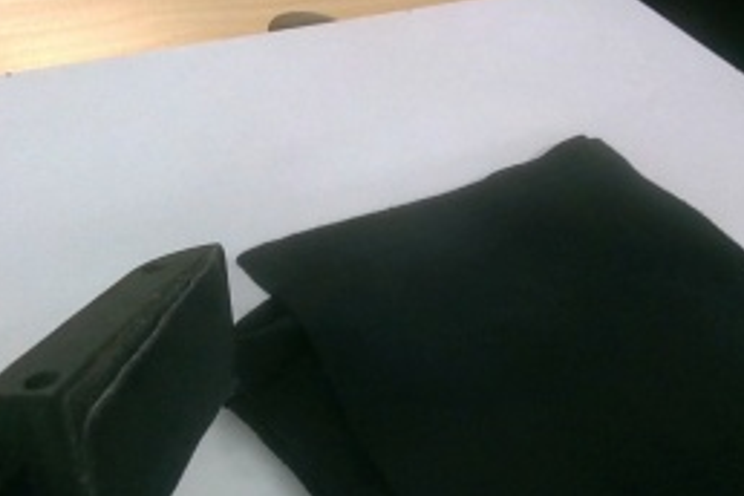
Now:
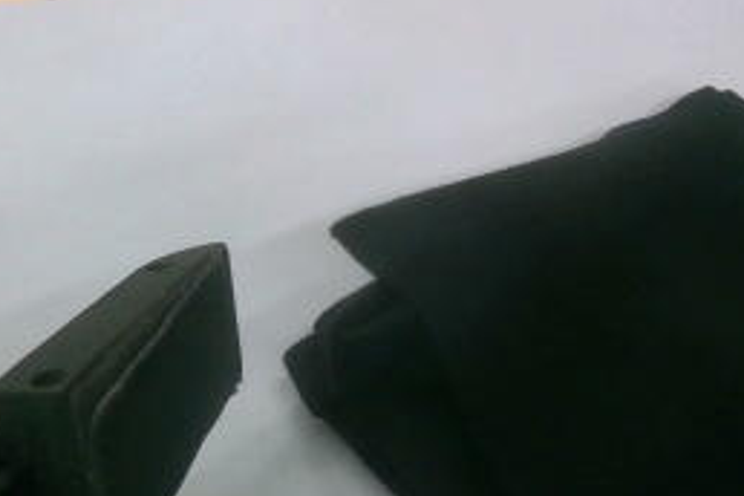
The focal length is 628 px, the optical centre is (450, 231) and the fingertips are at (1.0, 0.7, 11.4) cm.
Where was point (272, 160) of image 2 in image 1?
[195, 207]
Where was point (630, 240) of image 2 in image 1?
[489, 263]
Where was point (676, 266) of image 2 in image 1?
[527, 283]
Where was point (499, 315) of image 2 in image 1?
[374, 323]
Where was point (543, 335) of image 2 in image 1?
[411, 339]
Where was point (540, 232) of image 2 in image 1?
[412, 258]
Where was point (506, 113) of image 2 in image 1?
[401, 162]
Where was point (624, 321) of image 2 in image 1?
[479, 326]
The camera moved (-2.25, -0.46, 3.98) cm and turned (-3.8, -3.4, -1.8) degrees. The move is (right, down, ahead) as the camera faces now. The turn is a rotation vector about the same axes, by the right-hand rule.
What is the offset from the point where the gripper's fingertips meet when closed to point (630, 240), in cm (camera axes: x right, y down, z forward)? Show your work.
Match in image 1: (489, 263)
Lens distortion: small
Corrected for the turn = (489, 263) rotated by (3.8, 3.4, 1.8) degrees = (526, 223)
Shift in x = 526 − 630 = -104 px
Pixels from centre = 526 − 450 = 76 px
Depth = (focal length × move right − pixels from centre × move ahead) ÷ shift = (628 × (-2.25) − 76 × 3.98) ÷ (-104) = (-1413 − 302.48) ÷ (-104) = -1715.48 ÷ (-104) = 16.5 cm
Right of the camera = (x − centre x) × depth ÷ focal length = (630 − 450) × 16.5 ÷ 628 = 4.7 cm
Down from the camera = (y − centre y) × depth ÷ focal length = (240 − 231) × 16.5 ÷ 628 = 0.2 cm
From the fingertips = (right, down, depth) − fingertips = (4.7, 0.2, 16.5) − (1.0, 0.7, 11.4) = (3.7, -0.5, 5.1) cm
Between the fingers? no
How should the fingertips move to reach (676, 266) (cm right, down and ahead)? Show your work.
Match in image 1: (527, 283)
Lens distortion: small
Corrected for the turn = (527, 283) rotated by (3.8, 3.4, 1.8) degrees = (564, 244)
Shift in x = 564 − 676 = -112 px
Pixels from centre = 564 − 450 = 114 px
Depth = (focal length × move right − pixels from centre × move ahead) ÷ shift = (628 × (-2.25) − 114 × 3.98) ÷ (-112) = (-1413 − 453.72) ÷ (-112) = -1866.72 ÷ (-112) = 16.7 cm
Right of the camera = (x − centre x) × depth ÷ focal length = (676 − 450) × 16.7 ÷ 628 = 6.0 cm
Down from the camera = (y − centre y) × depth ÷ focal length = (266 − 231) × 16.7 ÷ 628 = 0.9 cm
From the fingertips = (right, down, depth) − fingertips = (6.0, 0.9, 16.7) − (1.0, 0.7, 11.4) = (5.0, 0.2, 5.3) cm
Between the fingers? no
